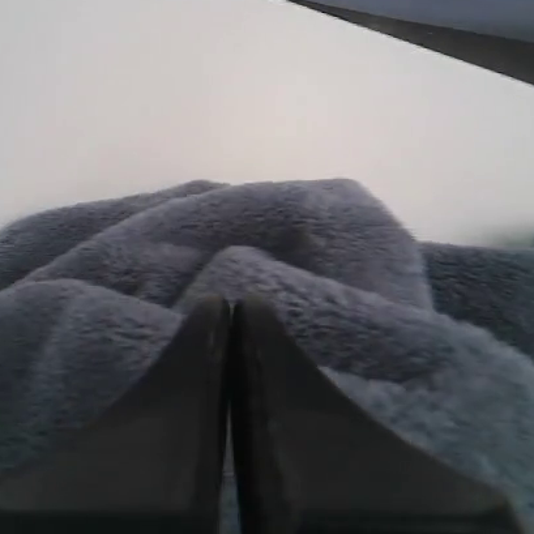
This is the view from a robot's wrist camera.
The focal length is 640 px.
How much more forward travel do the fingers need to be level with the towel at pixel [494, 357] in centimeters? Just the number.
2.3
Are the gripper and the towel at pixel [494, 357] aligned to within 3 cm? Write 1 for yes and 0 for no.
0
